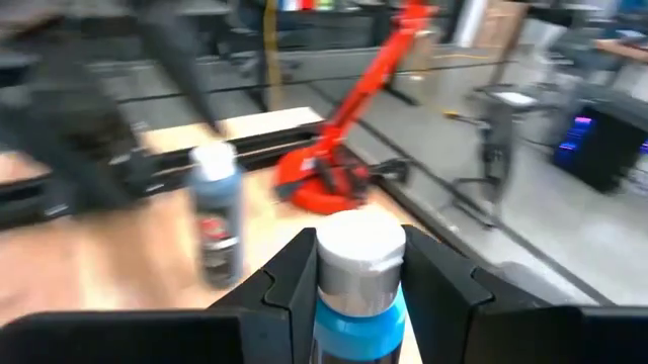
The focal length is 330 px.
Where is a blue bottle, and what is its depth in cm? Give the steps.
Position in the image: (215, 176)
Endpoints: (196, 215), (240, 215)
Apparent span = 240 - 196 = 44 px
Actual span ≈ 3.9 cm
Distance from the camera = focal length · actual span / apparent span = 330 · 3.9 / 44 = 29.2 cm
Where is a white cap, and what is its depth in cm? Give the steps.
Position in the image: (215, 155)
Endpoints: (209, 143), (221, 179)
Apparent span = √((221 - 209)² + (179 - 143)²) = 38 px
Actual span ≈ 3.3 cm
Distance from the camera = focal length · actual span / apparent span = 330 · 3.3 / 38 = 28.7 cm
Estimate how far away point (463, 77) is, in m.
3.89
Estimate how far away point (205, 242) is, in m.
0.31
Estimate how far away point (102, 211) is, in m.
0.42
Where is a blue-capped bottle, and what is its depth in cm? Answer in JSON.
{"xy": [360, 311], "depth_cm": 9.2}
